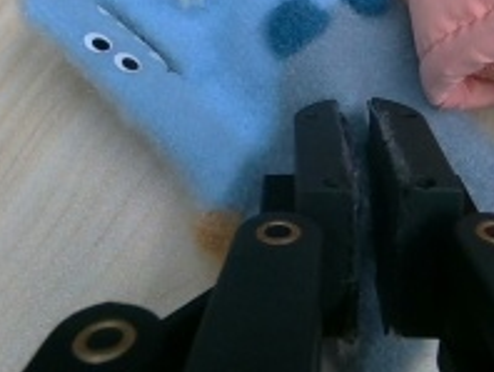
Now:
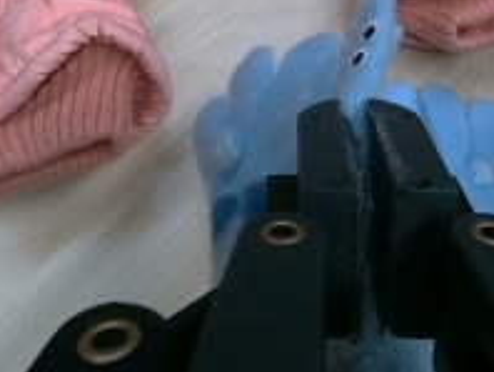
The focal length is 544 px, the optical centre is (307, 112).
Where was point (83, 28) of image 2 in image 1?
out of view
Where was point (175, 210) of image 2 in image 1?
out of view
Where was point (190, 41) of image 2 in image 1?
[104, 226]
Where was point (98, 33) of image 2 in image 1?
out of view
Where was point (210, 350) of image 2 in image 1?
on the gripper
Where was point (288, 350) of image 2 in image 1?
on the gripper
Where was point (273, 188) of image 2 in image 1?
on the gripper
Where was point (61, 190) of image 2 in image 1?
out of view
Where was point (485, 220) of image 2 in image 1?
on the gripper
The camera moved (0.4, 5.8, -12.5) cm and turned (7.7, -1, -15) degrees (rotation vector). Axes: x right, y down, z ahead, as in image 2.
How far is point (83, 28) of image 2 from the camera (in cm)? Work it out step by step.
Same point in image 1: out of view, so can't triangulate
Depth by eye: about 16.3 cm
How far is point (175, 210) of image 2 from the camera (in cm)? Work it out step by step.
Same point in image 1: out of view, so can't triangulate
Depth by eye: about 19.9 cm
